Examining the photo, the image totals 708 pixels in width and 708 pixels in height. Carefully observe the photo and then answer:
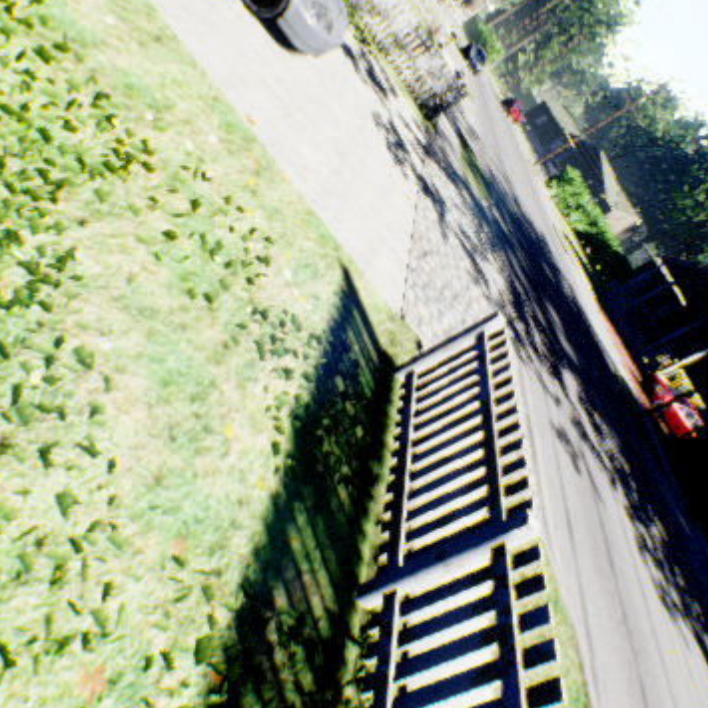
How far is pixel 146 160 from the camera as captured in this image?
186 inches

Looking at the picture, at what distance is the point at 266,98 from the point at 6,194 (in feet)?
14.8

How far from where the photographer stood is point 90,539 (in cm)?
304

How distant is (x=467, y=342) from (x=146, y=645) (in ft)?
12.9

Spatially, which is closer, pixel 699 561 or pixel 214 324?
pixel 214 324

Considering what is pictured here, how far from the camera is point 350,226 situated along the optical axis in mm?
7690

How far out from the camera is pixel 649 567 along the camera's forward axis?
40.8 ft

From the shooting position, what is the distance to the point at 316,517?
4.50 m

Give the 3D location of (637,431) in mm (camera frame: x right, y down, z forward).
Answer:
(9517, 2508, 21238)

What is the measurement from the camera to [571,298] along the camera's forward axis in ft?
82.2

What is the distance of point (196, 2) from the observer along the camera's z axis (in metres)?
6.97

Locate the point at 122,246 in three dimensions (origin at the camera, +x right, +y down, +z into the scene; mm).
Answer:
(-1445, -702, 4091)

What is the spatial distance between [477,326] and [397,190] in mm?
5027

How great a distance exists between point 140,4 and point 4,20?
2124 mm

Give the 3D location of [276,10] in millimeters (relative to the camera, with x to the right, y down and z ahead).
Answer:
(-1059, -4690, 8232)

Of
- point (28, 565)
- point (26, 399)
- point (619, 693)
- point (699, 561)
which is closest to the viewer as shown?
point (28, 565)

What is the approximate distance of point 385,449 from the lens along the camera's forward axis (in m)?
5.63

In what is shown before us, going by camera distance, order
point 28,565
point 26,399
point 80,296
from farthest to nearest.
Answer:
point 80,296, point 26,399, point 28,565

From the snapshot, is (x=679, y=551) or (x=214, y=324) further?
(x=679, y=551)

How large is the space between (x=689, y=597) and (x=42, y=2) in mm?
15788

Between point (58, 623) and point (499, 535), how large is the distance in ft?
7.79

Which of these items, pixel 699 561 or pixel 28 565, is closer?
pixel 28 565

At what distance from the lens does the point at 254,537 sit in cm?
393
